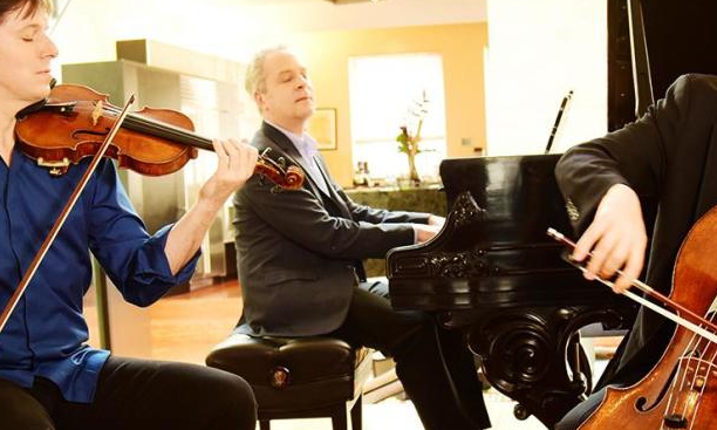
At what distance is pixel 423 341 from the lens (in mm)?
2690

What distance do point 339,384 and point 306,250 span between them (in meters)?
0.38

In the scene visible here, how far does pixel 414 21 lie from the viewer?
36.2ft

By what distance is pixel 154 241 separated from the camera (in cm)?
185

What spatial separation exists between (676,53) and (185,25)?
8485mm

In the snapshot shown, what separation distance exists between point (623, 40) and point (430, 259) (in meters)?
0.62

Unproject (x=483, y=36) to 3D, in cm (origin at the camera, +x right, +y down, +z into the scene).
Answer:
(151, -215, 1258)

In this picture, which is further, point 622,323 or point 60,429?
point 622,323

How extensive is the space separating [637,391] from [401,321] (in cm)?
143

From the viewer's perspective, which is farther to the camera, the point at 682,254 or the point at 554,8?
the point at 554,8

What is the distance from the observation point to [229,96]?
10.1m

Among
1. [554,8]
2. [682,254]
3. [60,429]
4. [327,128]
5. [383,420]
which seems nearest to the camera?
[682,254]

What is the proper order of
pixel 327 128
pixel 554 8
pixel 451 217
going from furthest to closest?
pixel 327 128, pixel 554 8, pixel 451 217

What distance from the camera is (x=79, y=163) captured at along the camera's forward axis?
1.81m

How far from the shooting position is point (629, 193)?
1.40 meters

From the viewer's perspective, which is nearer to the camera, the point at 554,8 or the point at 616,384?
the point at 616,384

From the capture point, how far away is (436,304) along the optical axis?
2070 millimetres

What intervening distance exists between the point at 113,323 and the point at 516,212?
7.79ft

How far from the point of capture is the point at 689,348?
127 cm

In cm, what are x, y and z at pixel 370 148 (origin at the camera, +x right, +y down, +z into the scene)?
(16, -82, 1282)

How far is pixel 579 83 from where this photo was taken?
7.55 m

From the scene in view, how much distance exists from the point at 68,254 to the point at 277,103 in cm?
118

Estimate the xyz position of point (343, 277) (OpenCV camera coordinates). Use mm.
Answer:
(-36, 158, 2682)
